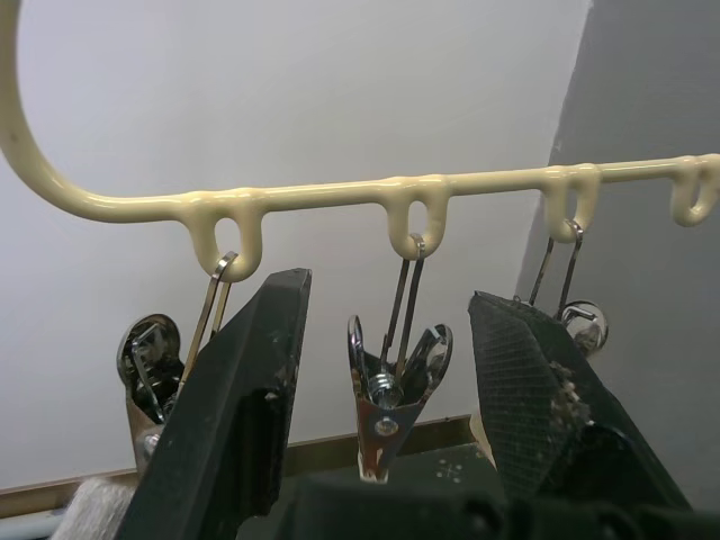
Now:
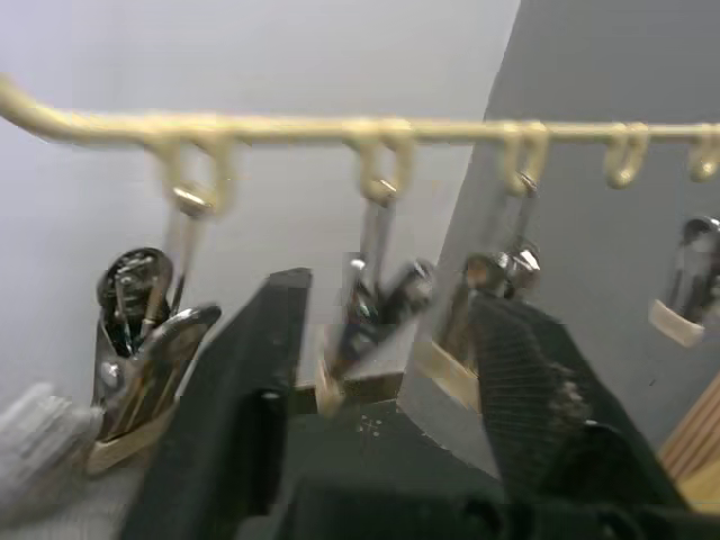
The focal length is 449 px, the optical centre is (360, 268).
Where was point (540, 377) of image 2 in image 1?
on the gripper
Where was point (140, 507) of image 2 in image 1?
on the gripper
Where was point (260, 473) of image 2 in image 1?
on the gripper
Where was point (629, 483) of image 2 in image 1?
on the gripper
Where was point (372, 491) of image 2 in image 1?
on the gripper
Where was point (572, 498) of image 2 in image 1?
on the gripper
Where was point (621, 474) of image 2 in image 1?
on the gripper
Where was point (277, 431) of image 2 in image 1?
on the gripper
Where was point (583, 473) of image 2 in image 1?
on the gripper
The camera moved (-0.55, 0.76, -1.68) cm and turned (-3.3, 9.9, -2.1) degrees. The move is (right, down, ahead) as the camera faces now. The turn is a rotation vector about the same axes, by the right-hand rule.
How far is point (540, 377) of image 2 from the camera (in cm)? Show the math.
Same point in image 1: it moves with the camera, so can't triangulate
Estimated depth ≈ 7.4 cm
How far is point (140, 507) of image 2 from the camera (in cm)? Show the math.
Same point in image 1: it moves with the camera, so can't triangulate
Estimated depth ≈ 4.7 cm
